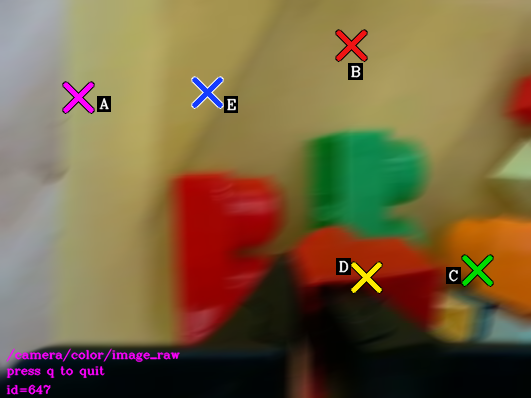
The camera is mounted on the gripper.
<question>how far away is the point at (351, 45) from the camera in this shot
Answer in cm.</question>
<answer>Around 16.3 cm.</answer>
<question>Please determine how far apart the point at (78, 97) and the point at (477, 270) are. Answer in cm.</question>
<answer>Around 17.9 cm.</answer>
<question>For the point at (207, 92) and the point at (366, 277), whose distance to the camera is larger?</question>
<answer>The point at (207, 92).</answer>
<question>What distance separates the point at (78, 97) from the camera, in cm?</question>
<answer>Around 15.2 cm.</answer>
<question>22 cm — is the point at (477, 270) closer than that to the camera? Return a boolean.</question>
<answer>True</answer>
